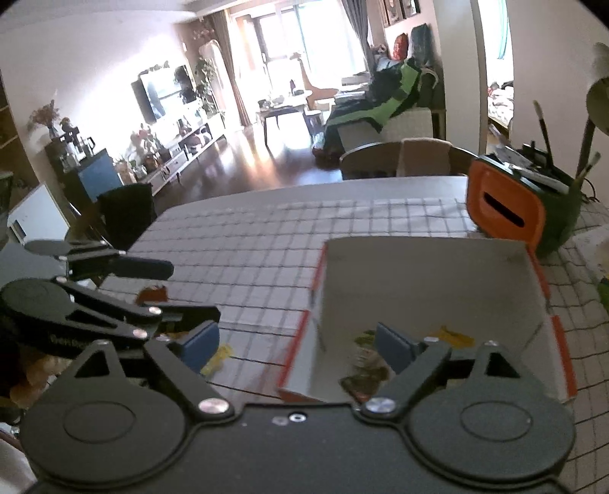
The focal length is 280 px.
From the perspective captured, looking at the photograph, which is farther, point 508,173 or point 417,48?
point 417,48

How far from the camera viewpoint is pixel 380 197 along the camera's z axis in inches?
24.23

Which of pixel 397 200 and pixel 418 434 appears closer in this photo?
pixel 418 434

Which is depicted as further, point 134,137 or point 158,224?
point 134,137

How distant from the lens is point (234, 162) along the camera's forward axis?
3378mm

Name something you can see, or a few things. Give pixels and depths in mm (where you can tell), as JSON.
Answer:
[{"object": "dark wrapper", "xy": [365, 378], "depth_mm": 308}, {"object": "red-brown packet", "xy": [152, 293], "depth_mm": 444}, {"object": "small yellow snack", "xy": [219, 357]}]

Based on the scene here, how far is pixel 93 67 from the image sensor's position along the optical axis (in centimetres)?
192.2

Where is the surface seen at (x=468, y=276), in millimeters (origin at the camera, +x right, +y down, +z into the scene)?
(231, 24, 336)

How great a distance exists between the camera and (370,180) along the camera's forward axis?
0.684 meters

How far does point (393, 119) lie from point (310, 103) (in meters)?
2.745

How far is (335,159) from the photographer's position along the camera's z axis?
2118 mm

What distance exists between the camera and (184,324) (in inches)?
6.53

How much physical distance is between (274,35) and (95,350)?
5245mm

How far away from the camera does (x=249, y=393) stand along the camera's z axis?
1.112ft

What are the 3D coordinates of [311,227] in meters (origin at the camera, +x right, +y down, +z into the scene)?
(0.025, -0.064, 0.583)

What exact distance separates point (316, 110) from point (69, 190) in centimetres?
342.2

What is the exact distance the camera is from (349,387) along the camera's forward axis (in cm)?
30.5

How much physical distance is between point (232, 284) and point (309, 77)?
4.614 m
